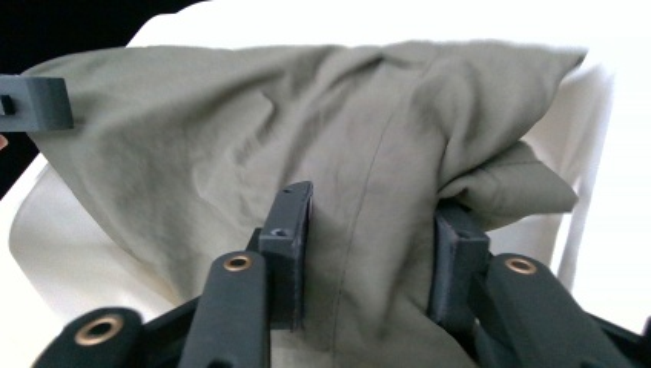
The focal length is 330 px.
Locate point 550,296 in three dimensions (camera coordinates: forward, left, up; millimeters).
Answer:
(57, -39, -20)

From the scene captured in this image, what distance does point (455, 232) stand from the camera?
0.075m

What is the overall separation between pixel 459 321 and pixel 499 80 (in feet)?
0.223

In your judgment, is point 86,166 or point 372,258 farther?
point 86,166

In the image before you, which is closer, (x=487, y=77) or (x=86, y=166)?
(x=487, y=77)

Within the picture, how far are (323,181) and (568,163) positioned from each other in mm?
154

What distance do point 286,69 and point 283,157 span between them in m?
0.051

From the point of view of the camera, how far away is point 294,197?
0.304 ft

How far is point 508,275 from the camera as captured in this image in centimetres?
6.4

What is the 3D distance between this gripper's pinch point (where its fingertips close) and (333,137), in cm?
3.0

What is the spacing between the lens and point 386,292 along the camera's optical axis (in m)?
0.081

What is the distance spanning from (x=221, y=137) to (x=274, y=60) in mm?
46

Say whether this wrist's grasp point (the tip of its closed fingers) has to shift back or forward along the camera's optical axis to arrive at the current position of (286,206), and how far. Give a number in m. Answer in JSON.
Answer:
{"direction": "back", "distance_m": 0.025}

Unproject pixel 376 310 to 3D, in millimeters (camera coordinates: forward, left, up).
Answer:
(81, -13, -31)

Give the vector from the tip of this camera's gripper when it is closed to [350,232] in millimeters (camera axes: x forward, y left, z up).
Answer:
(-22, 2, -7)

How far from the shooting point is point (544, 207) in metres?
0.086

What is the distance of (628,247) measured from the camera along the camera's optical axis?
15.7 cm

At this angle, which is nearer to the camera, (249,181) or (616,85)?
(249,181)

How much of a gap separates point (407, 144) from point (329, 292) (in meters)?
0.045

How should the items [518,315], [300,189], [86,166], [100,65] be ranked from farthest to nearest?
[100,65] > [86,166] > [300,189] > [518,315]

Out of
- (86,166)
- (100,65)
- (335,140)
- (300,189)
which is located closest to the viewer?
(300,189)

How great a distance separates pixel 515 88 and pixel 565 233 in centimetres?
11.6

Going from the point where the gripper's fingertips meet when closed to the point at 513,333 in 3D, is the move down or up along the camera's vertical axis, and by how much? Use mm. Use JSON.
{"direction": "down", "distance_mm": 18}

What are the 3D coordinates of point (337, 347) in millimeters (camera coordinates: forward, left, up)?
(83, -3, -41)

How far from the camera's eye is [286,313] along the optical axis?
7.8 cm

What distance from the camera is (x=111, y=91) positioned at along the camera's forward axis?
175 millimetres

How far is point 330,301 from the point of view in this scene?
0.281 feet
